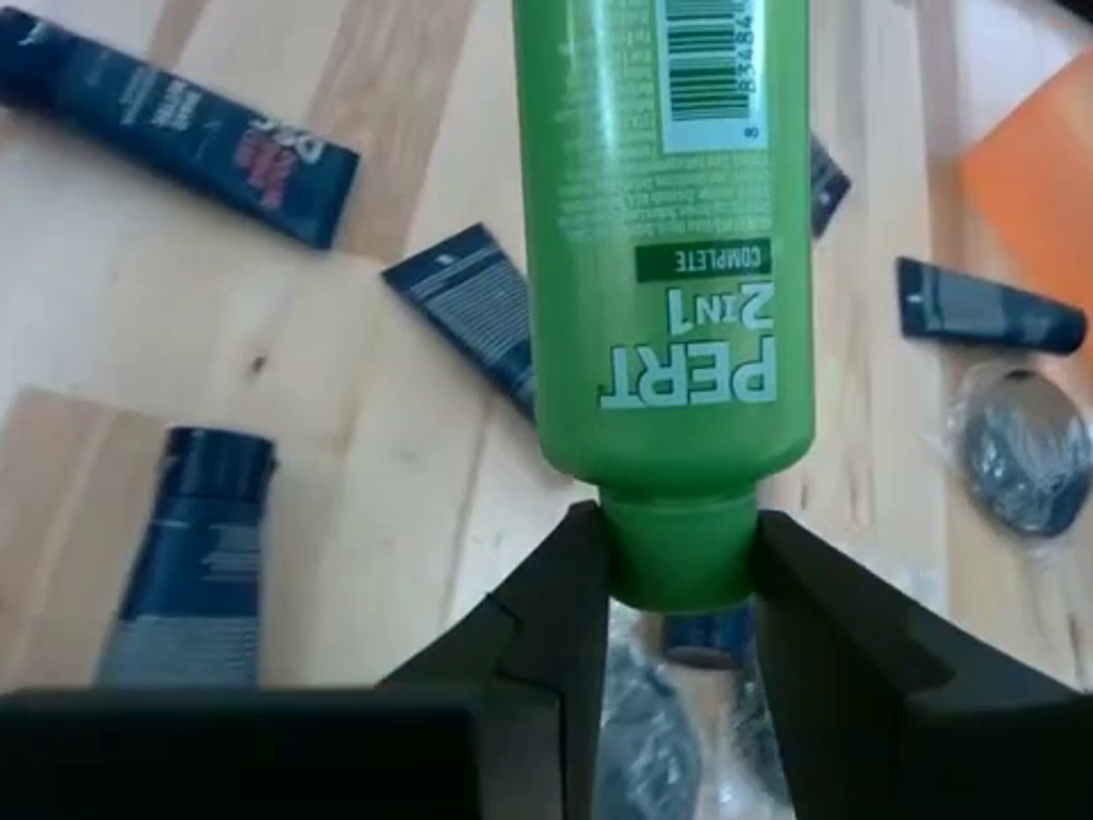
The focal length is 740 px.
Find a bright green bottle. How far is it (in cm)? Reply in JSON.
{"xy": [663, 80], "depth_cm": 8.5}
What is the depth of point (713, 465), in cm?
9.1
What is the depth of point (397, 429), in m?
0.25
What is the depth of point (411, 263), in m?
0.27
